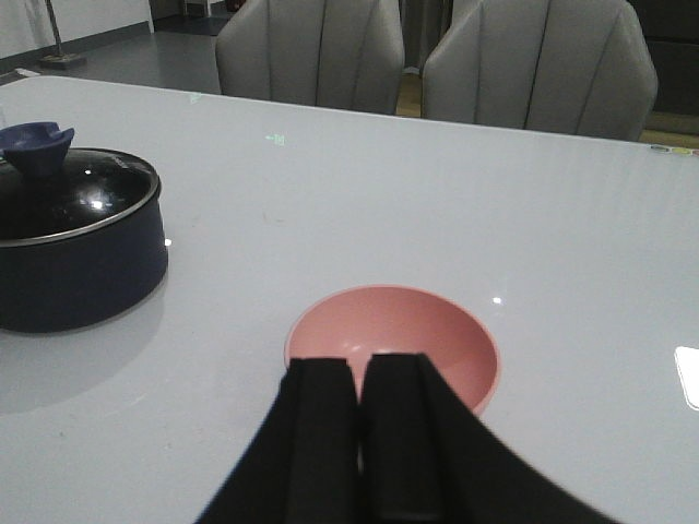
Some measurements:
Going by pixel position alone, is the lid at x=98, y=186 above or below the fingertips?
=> The lid at x=98, y=186 appears above the fingertips in the picture.
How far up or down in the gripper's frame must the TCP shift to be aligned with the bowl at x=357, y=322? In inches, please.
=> Go 5 inches down.
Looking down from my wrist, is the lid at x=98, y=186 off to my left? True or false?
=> True.
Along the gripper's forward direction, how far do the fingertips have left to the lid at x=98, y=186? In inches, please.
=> The lid at x=98, y=186 is 13 inches ahead.
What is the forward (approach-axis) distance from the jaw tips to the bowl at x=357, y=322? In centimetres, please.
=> 25 centimetres ahead.
